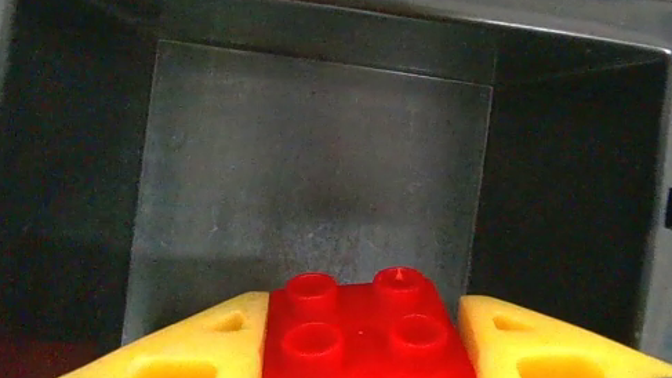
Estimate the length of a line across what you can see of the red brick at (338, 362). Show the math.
Physical size ≈ 2.7 cm
Edge pixels: (264, 362), (469, 362)
Size in pixels = 469 - 264 = 205 px
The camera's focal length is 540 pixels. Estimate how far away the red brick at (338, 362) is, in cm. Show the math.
Distance from the camera = focal length × physical size / size in pixels = 540 × 2.7 / 205 = 7.1 cm
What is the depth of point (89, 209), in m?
0.115
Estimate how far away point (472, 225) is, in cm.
16.2
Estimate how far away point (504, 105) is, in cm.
15.4
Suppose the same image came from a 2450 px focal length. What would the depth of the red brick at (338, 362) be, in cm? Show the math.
Distance from the camera = focal length × physical size / size in pixels = 2450 × 2.7 / 205 = 32.3 cm
